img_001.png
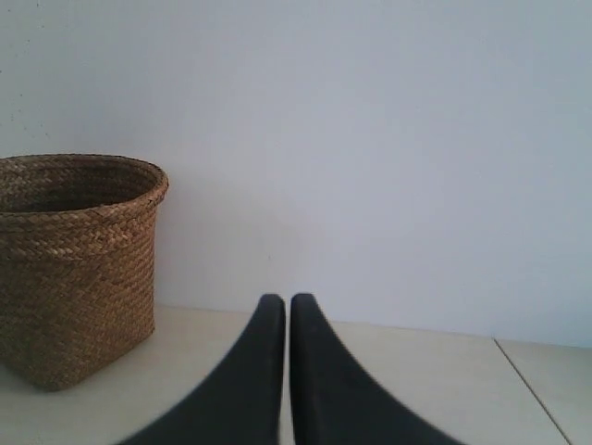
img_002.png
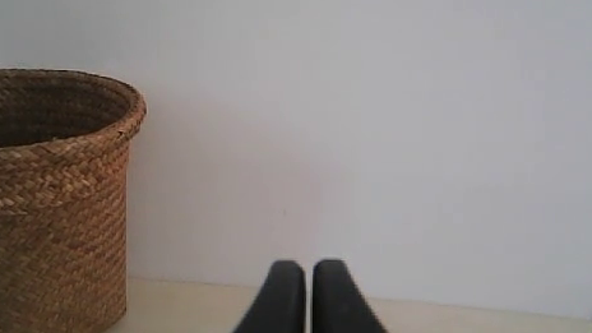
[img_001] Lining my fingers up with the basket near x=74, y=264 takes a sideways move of twenty-three centimetres to the left.
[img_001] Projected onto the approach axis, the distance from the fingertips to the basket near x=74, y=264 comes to thirty-four centimetres.
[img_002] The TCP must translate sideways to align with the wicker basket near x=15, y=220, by twenty-three centimetres to the left.
